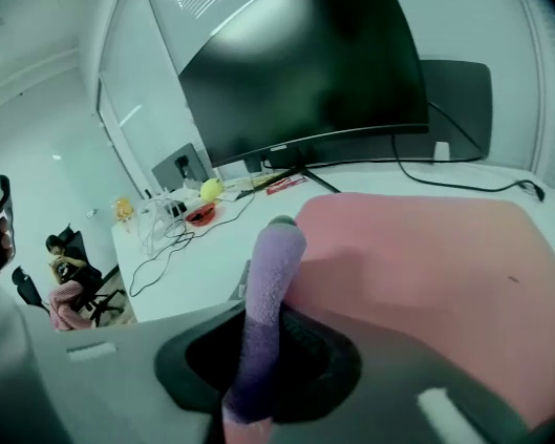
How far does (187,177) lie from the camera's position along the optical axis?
664 mm

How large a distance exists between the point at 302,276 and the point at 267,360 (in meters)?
0.128

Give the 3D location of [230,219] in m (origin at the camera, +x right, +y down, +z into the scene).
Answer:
(-0.124, -0.006, 0.406)

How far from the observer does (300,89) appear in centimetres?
28.2

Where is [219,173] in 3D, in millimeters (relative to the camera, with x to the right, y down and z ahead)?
(-315, -268, 824)

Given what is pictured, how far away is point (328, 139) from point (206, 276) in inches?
14.59

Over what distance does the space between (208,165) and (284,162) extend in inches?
20.28

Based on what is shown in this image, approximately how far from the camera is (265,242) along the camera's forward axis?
10.4 cm

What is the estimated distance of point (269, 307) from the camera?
0.281 feet

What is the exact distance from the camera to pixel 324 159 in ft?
1.693

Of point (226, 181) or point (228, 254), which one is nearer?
point (228, 254)

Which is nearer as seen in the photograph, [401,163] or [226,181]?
[401,163]

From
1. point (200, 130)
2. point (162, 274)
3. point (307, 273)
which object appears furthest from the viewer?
point (200, 130)

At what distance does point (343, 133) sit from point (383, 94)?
108 mm

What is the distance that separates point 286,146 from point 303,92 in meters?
0.131

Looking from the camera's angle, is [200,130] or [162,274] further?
[200,130]

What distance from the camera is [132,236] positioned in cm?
58.6

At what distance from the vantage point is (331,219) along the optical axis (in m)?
0.275

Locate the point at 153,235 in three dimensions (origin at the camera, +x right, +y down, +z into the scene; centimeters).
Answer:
(-41.8, 4.5, 45.0)

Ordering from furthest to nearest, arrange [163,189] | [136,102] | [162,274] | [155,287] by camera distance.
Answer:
[163,189] → [136,102] → [162,274] → [155,287]

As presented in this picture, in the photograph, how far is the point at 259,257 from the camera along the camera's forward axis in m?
0.100

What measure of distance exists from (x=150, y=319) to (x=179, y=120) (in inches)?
38.58

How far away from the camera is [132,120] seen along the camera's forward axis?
95.3 cm
